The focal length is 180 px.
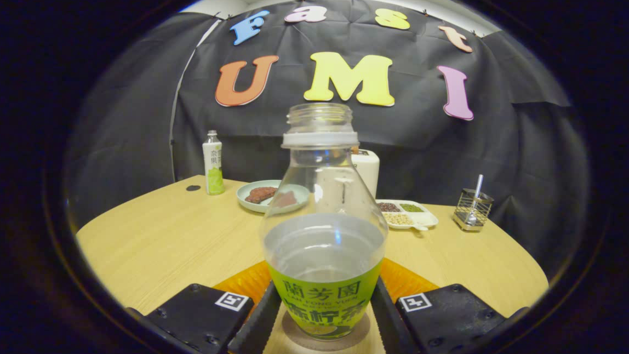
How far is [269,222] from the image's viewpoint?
0.292 ft

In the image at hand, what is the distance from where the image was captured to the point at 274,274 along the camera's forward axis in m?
0.082

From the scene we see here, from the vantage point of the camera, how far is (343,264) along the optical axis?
0.073 metres

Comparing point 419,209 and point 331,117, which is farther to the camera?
point 419,209

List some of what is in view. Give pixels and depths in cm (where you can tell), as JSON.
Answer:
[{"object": "small capped green bottle", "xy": [213, 163], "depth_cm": 46.7}, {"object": "wire holder", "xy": [472, 208]}, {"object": "wooden table", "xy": [160, 247]}, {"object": "clear uncapped bottle", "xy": [325, 231]}, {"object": "white box", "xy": [367, 171], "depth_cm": 30.8}, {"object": "round brownish coaster", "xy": [359, 329]}]

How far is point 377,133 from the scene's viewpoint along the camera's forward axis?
56.7 cm

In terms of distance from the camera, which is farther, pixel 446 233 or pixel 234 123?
pixel 234 123

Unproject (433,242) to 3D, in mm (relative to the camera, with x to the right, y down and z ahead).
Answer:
(238, 150, 273)

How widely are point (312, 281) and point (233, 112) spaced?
0.778 meters

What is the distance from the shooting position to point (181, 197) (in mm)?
439

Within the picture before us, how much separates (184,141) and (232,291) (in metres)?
0.959

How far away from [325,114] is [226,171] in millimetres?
740

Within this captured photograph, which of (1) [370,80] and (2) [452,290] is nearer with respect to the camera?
(2) [452,290]

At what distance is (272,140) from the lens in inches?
25.40

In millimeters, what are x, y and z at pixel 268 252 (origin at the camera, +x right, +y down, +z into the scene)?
(-25, 45, 82)

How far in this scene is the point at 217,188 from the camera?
1.612ft

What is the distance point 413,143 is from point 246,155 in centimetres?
63.7

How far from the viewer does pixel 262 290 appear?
0.085m
